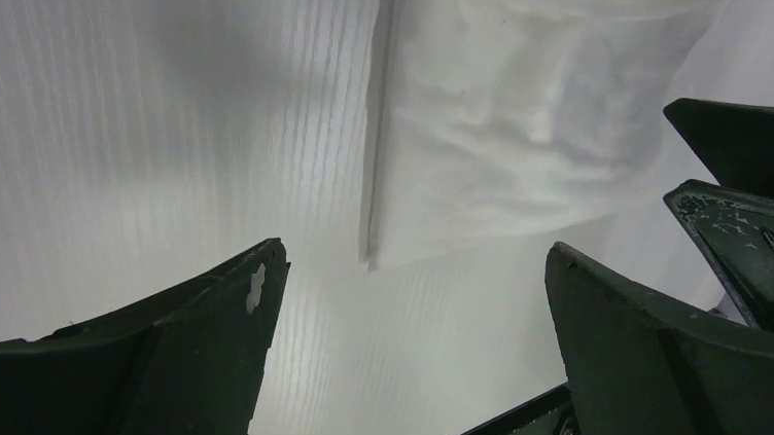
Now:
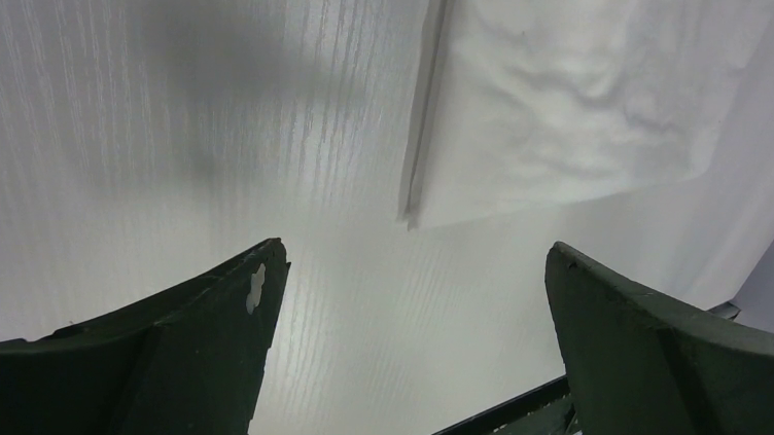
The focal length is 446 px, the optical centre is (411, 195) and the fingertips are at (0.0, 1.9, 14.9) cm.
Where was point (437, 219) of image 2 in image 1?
[395, 260]
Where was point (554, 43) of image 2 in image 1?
[493, 98]
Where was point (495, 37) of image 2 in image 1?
[435, 99]
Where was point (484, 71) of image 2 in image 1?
[428, 128]
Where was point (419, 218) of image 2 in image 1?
[378, 260]
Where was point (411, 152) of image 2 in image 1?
[366, 201]
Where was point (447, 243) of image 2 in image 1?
[410, 279]
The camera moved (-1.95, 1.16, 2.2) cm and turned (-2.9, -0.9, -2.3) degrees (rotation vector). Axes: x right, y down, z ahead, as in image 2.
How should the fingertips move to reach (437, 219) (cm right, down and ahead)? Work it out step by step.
In image 1: (395, 260)
Lens distortion: small
With the camera's turn undone = (395, 260) rotated by (2.9, 0.9, 2.3) degrees = (400, 237)
Disparity in x = 400 - 437 = -37 px
Pixels from centre = 400 - 411 = -11 px
Depth = (focal length × move right - pixels from centre × move ahead) / disparity = (446 × (-1.95) - (-11) × 2.2) / (-37) = (-869.7 - (-24.2)) / (-37) = -845.5 / (-37) = 22.9 cm
Right of the camera = (x - centre x) × depth / focal length = (437 - 411) × 22.9 / 446 = 1.3 cm
Down from the camera = (y - centre y) × depth / focal length = (219 - 195) × 22.9 / 446 = 1.2 cm
Offset = (right, down, depth) - fingertips = (1.3, 1.2, 22.9) - (0.0, 1.9, 14.9) = (1.3, -0.7, 8.0) cm
If I closed now, would that point be between the fingertips? no
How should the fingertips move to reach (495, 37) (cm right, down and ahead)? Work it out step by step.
In image 1: (435, 99)
Lens distortion: small
With the camera's turn undone = (435, 99) rotated by (2.9, 0.9, 2.3) degrees = (447, 76)
Disparity in x = 447 - 495 = -48 px
Pixels from centre = 447 - 411 = 36 px
Depth = (focal length × move right - pixels from centre × move ahead) / disparity = (446 × (-1.95) - 36 × 2.2) / (-48) = (-869.7 - 79.2) / (-48) = -948.9 / (-48) = 19.8 cm
Right of the camera = (x - centre x) × depth / focal length = (495 - 411) × 19.8 / 446 = 3.7 cm
Down from the camera = (y - centre y) × depth / focal length = (37 - 195) × 19.8 / 446 = -7.0 cm
Offset = (right, down, depth) - fingertips = (3.7, -7.0, 19.8) - (0.0, 1.9, 14.9) = (3.7, -8.9, 4.9) cm
If I closed now, would that point be between the fingertips? no
